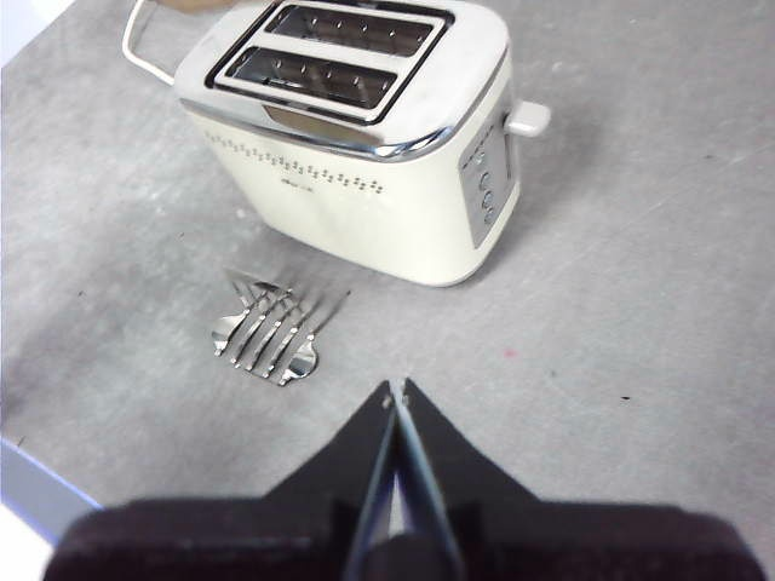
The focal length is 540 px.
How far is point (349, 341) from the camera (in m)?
0.479
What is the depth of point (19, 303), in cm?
59.4
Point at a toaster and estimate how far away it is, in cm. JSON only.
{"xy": [365, 170], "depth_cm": 35.2}
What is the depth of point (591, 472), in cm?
38.2
